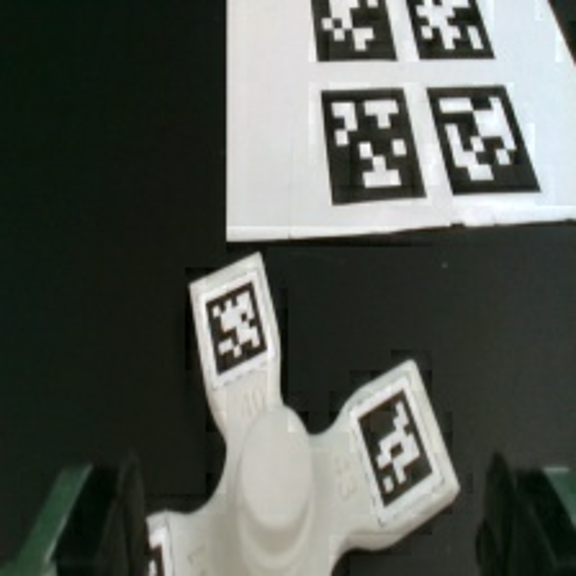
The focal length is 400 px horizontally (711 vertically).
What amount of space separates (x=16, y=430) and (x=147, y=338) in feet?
0.16

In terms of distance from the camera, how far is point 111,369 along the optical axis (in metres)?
0.16

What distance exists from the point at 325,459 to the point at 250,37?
0.510 feet

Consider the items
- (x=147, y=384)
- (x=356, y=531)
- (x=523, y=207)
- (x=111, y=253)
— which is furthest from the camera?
(x=523, y=207)

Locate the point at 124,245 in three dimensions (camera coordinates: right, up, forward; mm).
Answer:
(-75, 10, 184)

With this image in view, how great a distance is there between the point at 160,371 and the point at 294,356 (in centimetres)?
5.4

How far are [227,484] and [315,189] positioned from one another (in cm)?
9.7

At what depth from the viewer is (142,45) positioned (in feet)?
0.76

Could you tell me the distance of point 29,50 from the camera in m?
0.23

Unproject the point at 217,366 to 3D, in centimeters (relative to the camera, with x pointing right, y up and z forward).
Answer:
(-2.8, -1.8, 15.2)

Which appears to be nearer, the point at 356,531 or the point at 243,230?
the point at 356,531

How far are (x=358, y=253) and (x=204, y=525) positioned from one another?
97mm

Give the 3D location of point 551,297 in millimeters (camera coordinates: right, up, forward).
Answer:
(118, -3, 185)

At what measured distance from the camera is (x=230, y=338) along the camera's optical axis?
6.18 inches

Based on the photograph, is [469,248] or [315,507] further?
[469,248]

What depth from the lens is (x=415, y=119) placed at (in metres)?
0.22

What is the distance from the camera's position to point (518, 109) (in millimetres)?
229

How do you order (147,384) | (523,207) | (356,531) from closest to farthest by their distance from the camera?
1. (356,531)
2. (147,384)
3. (523,207)

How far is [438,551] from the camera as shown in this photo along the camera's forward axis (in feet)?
0.48

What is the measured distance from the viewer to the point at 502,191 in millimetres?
206

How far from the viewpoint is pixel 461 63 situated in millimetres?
241

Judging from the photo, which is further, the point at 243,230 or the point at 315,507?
the point at 243,230

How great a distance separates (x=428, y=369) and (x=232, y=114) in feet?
0.40
